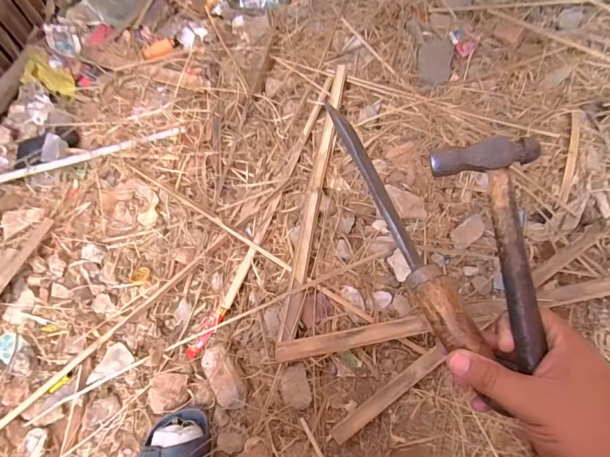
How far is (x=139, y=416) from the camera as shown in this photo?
666mm

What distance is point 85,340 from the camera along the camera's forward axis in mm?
708

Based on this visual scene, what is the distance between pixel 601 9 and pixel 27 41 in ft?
5.694

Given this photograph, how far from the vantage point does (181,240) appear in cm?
78.3

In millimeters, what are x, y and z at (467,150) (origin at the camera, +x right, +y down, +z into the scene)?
(128, -62, 287)

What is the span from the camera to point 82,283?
756 mm

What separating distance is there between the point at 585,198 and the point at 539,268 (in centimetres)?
23.1

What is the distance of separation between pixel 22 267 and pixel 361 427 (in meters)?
0.738

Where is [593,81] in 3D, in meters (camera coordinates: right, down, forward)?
(0.737, -0.375, 0.927)

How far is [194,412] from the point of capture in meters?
0.625

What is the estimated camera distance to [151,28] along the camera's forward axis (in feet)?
3.585

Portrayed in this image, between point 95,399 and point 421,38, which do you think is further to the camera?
point 421,38

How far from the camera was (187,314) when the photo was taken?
28.12 inches

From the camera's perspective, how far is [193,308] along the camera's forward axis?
2.358 ft

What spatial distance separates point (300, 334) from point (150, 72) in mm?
810

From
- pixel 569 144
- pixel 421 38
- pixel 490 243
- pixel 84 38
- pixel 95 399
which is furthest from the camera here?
pixel 84 38

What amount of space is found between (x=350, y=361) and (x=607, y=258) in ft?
2.067

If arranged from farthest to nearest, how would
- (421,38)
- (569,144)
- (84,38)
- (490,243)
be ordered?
(84,38)
(421,38)
(569,144)
(490,243)

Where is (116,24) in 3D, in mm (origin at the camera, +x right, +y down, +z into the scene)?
(-575, -626, 1110)

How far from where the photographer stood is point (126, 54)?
1039mm

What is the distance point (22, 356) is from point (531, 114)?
4.025 feet

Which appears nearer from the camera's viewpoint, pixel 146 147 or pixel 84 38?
pixel 146 147

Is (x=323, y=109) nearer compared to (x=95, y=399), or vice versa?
(x=95, y=399)
